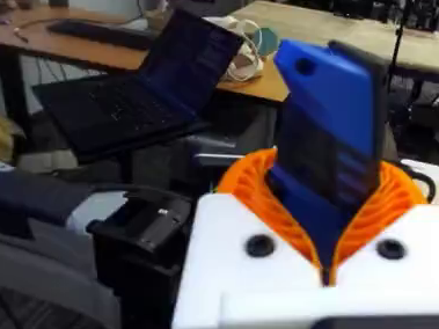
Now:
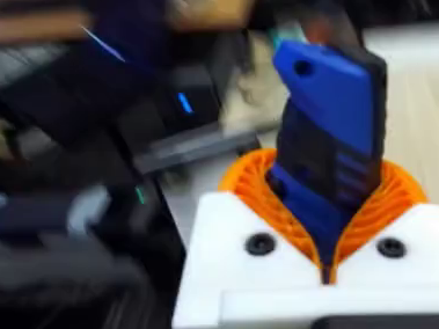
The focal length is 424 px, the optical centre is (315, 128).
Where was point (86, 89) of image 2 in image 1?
[120, 111]
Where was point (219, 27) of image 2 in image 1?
[260, 96]
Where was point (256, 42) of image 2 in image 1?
hidden
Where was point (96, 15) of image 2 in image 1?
[157, 50]
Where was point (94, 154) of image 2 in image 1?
hidden
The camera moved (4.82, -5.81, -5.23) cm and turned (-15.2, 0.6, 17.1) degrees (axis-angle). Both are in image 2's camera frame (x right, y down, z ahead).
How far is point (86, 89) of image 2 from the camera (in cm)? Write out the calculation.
In image 1: (120, 111)
Lens distortion: small
Without the rotation = (120, 111) rotated by (15.2, -0.6, -17.1) degrees = (96, 58)
Parallax in y = 58 − 89 = -31 px
Pixels from centre = 58 − 128 = -70 px
Depth = (focal length × move down − pixels from centre × move ahead) ÷ parallax = (424 × (-5.81) − (-70) × (-5.23)) ÷ (-31) = (-2463.44 − 366.1) ÷ (-31) = -2829.54 ÷ (-31) = 91.3 cm
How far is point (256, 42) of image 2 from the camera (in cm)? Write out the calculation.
In image 1: hidden, so can't triangulate
Estimated depth ≈ 113.1 cm
